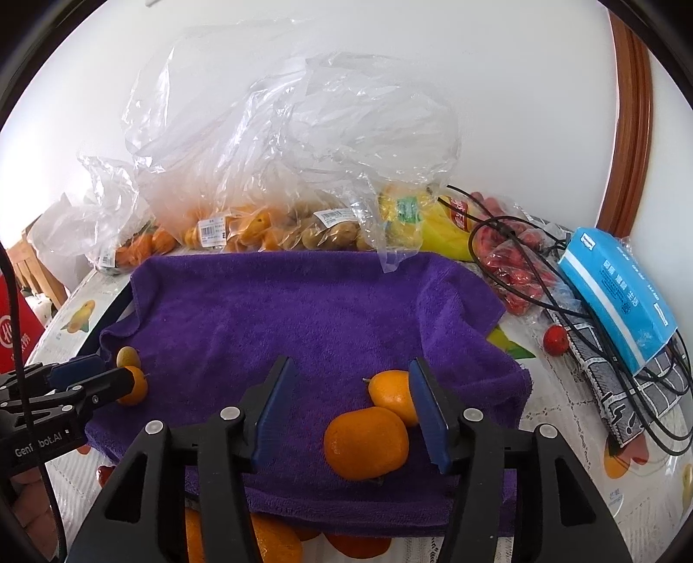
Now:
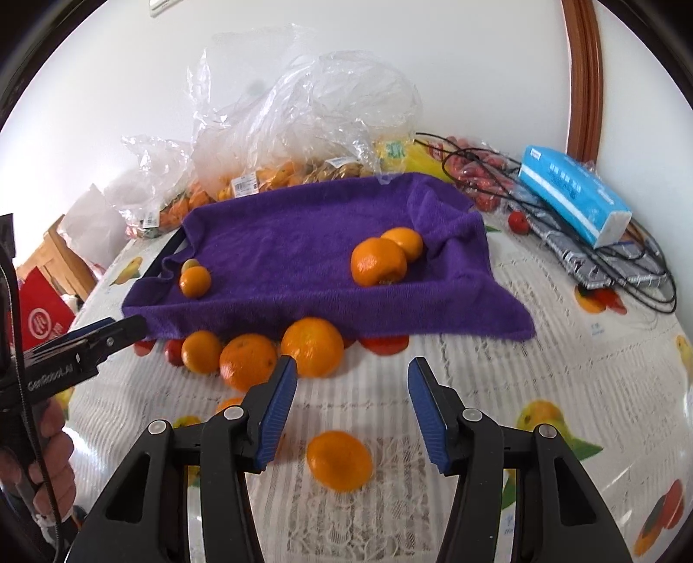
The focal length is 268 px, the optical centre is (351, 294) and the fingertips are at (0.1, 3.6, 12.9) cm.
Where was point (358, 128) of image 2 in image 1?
[362, 189]
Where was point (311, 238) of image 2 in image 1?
[277, 343]
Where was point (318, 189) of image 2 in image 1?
[297, 261]
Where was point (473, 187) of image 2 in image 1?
[505, 282]
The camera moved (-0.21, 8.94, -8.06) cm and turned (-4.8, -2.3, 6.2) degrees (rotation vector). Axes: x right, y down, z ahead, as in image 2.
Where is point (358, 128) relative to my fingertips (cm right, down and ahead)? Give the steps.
In image 1: (362, 189)
Lens distortion: too large to triangulate
Depth ~ 24.1 cm
Right of the camera ~ 0.8 cm
Down from the camera ~ -17.3 cm
Offset = (right, down, depth) - fingertips = (0.8, -17.3, 24.1) - (0.1, 3.6, 12.9) = (0.7, -20.9, 11.2) cm
Between the fingers? no
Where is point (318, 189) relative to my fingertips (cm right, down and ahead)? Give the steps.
In image 1: (297, 261)
Lens distortion: too large to triangulate
Depth ~ 32.5 cm
Right of the camera ~ -4.3 cm
Down from the camera ~ -13.6 cm
Offset = (right, down, depth) - fingertips = (-4.3, -13.6, 32.5) - (0.1, 3.6, 12.9) = (-4.4, -17.2, 19.6) cm
Between the fingers? no
